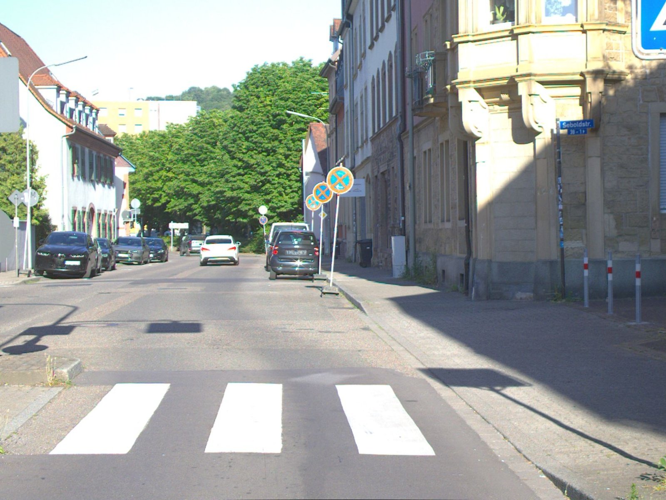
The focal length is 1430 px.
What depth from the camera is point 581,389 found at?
12932 mm

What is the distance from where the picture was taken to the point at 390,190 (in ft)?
167

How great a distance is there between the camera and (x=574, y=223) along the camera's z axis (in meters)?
25.6

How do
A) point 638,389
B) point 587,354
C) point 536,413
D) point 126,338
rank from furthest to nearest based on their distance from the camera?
point 126,338 → point 587,354 → point 638,389 → point 536,413

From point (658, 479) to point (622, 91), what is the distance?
712 inches

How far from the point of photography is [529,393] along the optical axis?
42.3 ft

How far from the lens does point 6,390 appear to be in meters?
13.2

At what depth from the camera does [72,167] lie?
73.1 metres

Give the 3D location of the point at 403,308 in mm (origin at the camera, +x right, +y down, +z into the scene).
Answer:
(1274, 1041, 25777)

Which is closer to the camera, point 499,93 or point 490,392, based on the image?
point 490,392

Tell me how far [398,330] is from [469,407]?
341 inches

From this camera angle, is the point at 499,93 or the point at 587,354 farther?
the point at 499,93

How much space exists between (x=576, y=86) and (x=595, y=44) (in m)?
0.81

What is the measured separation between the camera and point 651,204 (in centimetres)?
2571

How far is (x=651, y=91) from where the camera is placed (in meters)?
25.6

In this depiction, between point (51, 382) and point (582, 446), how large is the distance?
5448 millimetres

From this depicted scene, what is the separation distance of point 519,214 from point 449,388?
522 inches

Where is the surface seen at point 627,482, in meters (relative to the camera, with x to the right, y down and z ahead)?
(1.73, 1.35, 8.38)

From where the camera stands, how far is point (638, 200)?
2570cm

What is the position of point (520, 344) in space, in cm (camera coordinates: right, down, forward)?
(234, 118, 1786)

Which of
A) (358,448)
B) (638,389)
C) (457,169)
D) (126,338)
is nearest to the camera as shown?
(358,448)

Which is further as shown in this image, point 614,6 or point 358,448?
point 614,6

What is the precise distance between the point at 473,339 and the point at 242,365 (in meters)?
4.36
